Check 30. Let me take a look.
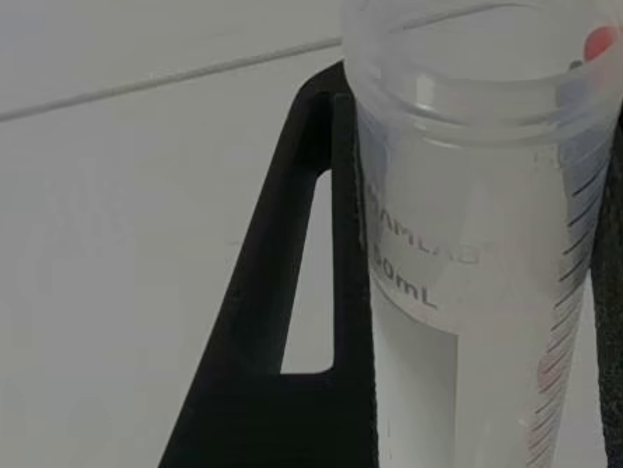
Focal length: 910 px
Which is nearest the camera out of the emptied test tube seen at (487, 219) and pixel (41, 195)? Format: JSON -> {"answer": "emptied test tube seen at (487, 219)"}
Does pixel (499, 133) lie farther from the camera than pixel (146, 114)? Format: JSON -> {"answer": false}
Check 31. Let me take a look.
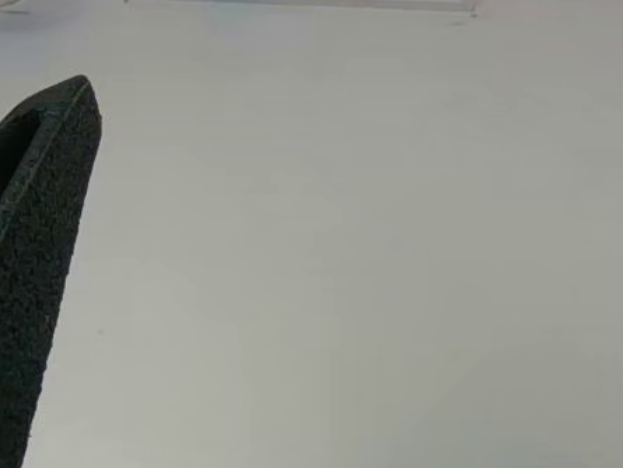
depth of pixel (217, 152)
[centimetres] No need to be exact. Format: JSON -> {"answer_cm": 51}
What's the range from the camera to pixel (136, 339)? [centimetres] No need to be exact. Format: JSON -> {"answer_cm": 42}
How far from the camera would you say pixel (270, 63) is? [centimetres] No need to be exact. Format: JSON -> {"answer_cm": 57}
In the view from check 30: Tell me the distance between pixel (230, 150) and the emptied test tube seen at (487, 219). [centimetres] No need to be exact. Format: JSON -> {"answer_cm": 34}
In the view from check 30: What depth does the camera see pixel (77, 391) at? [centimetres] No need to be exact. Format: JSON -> {"answer_cm": 43}
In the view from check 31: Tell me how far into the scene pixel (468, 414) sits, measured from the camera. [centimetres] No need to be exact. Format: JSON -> {"answer_cm": 40}
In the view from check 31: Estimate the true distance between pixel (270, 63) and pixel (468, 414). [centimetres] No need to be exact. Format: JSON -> {"answer_cm": 27}
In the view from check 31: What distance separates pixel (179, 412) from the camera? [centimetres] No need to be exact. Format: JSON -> {"answer_cm": 39}
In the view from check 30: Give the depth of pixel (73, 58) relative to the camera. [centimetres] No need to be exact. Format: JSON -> {"answer_cm": 47}
